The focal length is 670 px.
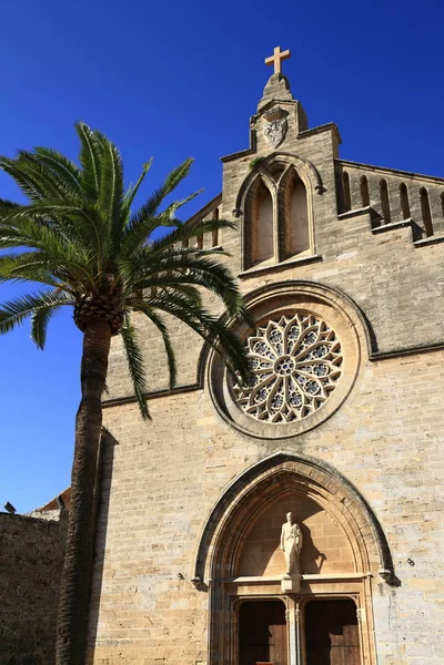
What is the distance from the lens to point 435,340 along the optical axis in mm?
13031

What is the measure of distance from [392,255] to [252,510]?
20.3ft

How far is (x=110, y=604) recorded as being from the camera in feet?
46.5

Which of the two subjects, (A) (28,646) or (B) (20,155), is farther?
(A) (28,646)

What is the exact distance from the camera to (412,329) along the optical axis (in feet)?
44.0

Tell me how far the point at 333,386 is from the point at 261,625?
16.5 ft

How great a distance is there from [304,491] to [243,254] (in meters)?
6.05

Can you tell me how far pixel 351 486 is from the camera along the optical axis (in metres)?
12.7

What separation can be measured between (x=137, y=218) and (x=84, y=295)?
165 cm

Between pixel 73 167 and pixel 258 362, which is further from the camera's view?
pixel 258 362

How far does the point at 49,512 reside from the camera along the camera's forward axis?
16547 mm

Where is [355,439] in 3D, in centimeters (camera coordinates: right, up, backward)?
(262, -210, -1311)

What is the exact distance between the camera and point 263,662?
1262 cm

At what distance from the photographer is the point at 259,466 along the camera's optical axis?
1392 centimetres

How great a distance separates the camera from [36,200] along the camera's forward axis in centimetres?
1164

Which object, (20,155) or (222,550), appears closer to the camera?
(20,155)

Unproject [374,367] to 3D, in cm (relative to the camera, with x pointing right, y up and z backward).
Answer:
(309, -71, -1352)

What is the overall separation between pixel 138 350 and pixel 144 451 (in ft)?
9.59

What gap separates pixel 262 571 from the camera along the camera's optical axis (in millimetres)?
13570

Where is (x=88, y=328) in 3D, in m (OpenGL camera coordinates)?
(-2.18, 0.06, -10.88)

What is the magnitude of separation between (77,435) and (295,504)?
17.8ft
